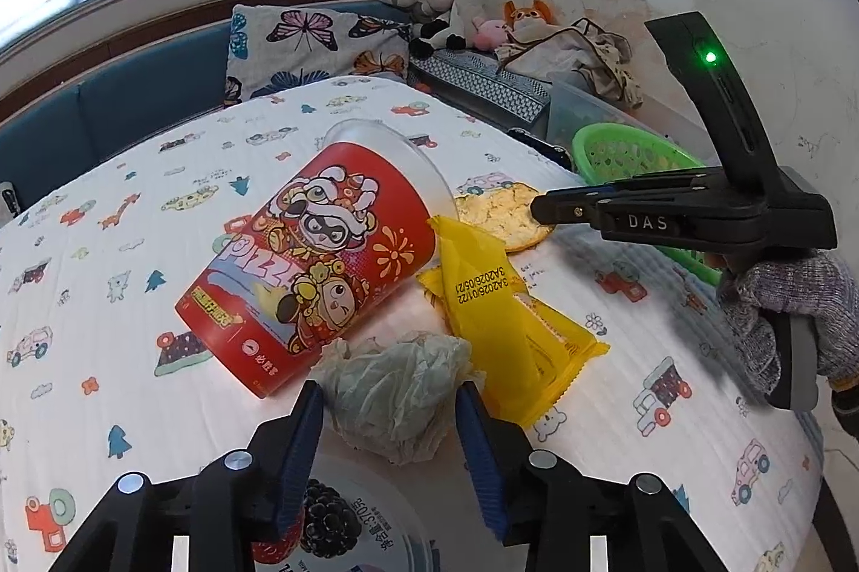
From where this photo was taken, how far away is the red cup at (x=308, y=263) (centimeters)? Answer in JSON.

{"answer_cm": 13.8}

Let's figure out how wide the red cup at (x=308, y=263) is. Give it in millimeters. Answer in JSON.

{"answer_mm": 61}

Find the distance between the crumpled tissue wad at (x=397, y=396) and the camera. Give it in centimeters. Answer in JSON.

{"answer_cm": 11.5}

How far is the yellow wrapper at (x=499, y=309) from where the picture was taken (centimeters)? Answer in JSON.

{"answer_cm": 13.1}

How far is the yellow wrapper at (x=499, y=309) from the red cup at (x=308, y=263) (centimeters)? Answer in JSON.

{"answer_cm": 7.3}

